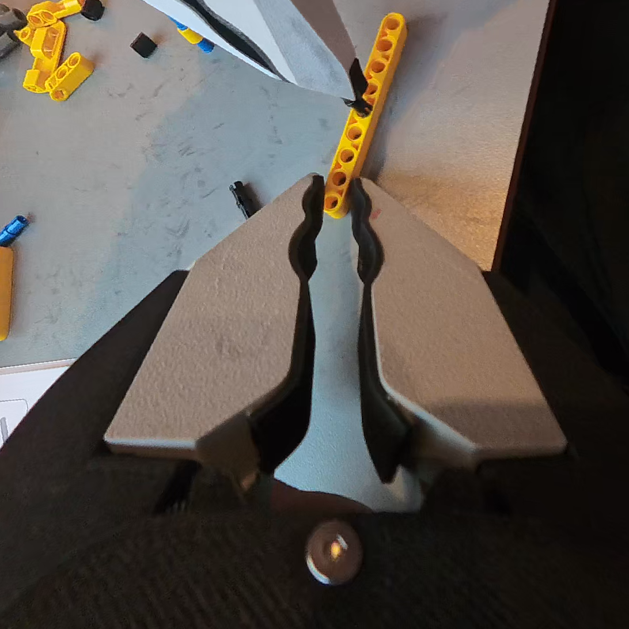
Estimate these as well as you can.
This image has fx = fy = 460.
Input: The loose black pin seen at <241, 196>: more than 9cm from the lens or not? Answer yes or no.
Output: Yes
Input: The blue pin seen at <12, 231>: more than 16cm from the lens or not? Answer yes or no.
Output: Yes
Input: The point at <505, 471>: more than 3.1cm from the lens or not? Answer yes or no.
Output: Yes
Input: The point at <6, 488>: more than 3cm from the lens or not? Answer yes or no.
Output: Yes
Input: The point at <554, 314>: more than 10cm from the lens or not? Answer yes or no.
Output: Yes
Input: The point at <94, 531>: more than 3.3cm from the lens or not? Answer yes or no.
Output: Yes
